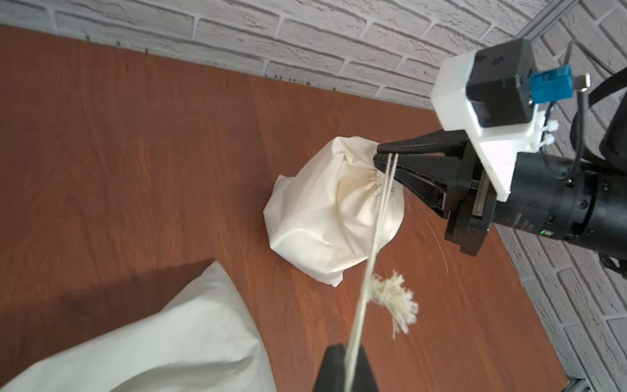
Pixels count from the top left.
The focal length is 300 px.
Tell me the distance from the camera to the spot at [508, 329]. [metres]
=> 0.585 m
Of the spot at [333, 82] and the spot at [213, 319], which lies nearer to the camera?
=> the spot at [213, 319]
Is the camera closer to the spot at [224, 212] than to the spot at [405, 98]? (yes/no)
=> yes
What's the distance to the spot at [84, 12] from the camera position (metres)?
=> 0.456 m
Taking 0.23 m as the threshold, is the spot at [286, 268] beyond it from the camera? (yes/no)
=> yes
